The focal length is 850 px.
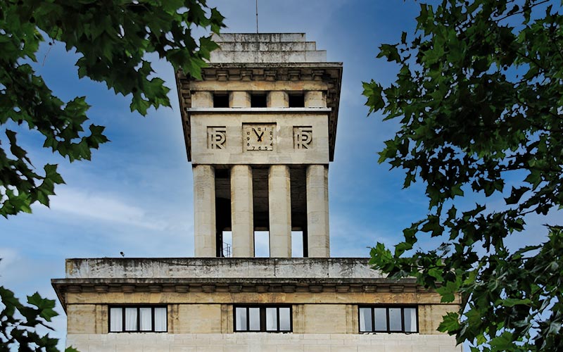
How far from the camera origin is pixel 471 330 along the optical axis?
1051 cm

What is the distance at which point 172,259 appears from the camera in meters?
32.8

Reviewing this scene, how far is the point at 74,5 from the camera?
713 cm

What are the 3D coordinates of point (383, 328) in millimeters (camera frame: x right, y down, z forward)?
(3881, 5775, 32188)

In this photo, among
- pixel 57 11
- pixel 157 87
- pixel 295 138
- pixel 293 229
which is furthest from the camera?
pixel 293 229

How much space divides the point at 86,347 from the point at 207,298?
4764mm

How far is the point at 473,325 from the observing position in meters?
10.4

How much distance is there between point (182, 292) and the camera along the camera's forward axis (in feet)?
105

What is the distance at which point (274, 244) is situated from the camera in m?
38.1

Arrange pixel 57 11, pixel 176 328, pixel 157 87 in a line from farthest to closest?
pixel 176 328 → pixel 157 87 → pixel 57 11

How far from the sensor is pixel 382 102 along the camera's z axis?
12.8m

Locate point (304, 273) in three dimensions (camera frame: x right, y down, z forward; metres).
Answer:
(0.89, 3.78, 32.91)

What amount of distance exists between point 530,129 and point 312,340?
2103cm

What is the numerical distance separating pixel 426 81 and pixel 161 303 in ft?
72.1

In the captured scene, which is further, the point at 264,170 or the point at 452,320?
the point at 264,170

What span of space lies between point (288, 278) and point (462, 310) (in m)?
21.9

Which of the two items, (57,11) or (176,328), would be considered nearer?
(57,11)

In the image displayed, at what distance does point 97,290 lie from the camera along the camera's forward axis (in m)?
32.0

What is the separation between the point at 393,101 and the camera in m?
12.8

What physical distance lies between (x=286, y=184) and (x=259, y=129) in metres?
2.92

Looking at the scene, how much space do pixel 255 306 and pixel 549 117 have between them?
2188 centimetres

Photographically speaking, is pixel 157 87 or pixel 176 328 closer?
pixel 157 87

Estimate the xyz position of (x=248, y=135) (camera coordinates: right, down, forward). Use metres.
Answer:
(-1.53, -1.90, 39.81)
